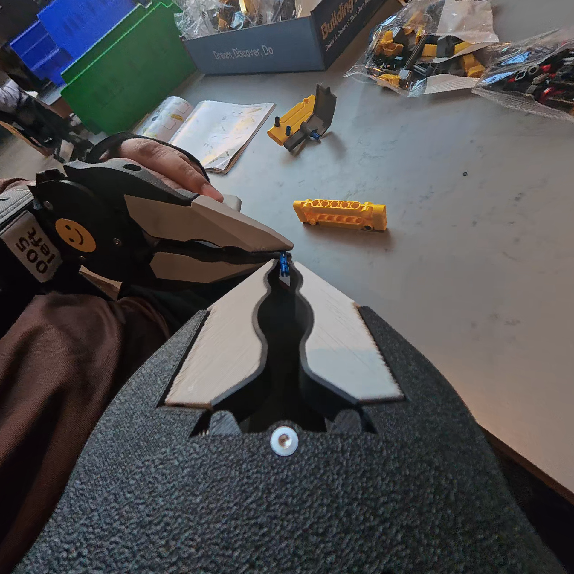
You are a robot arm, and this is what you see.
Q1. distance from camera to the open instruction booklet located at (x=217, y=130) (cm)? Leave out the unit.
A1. 35.3

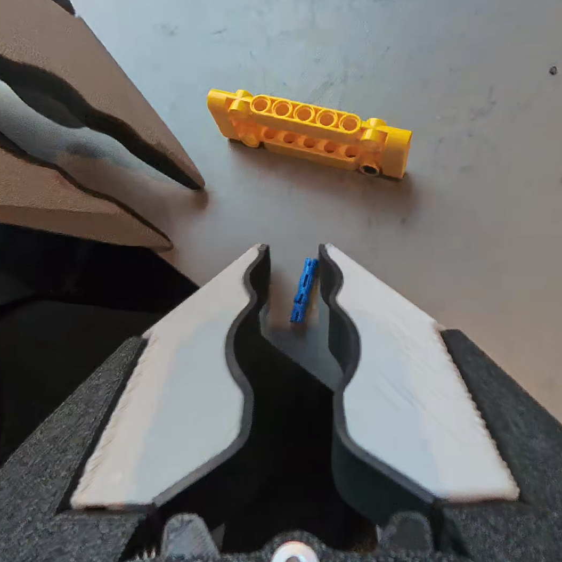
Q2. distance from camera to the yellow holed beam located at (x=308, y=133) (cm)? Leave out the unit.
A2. 15.1

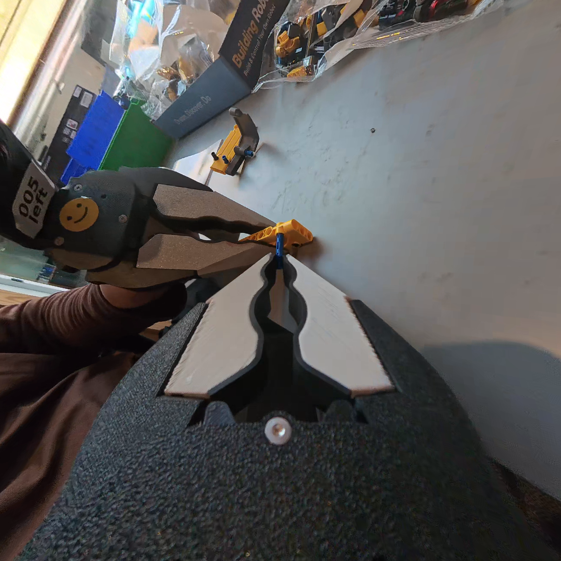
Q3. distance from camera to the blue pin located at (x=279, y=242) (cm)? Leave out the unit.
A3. 15.0

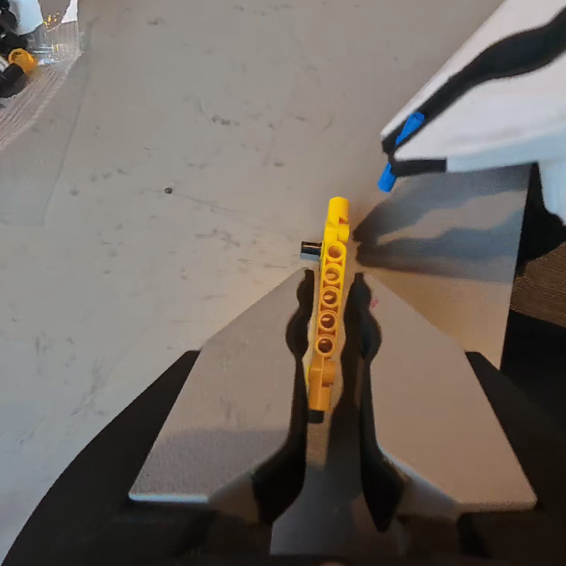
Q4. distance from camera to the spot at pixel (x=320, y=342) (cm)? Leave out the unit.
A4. 12.6

